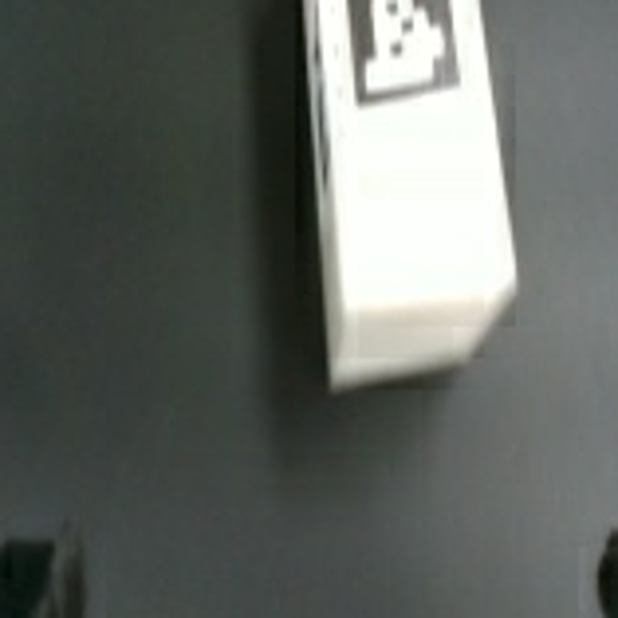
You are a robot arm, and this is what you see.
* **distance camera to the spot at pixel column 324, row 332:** 133 millimetres.
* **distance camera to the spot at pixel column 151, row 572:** 124 millimetres.
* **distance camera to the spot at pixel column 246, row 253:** 136 millimetres.
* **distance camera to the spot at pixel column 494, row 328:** 135 millimetres.
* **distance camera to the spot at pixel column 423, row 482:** 129 millimetres.
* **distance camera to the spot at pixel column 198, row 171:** 138 millimetres.
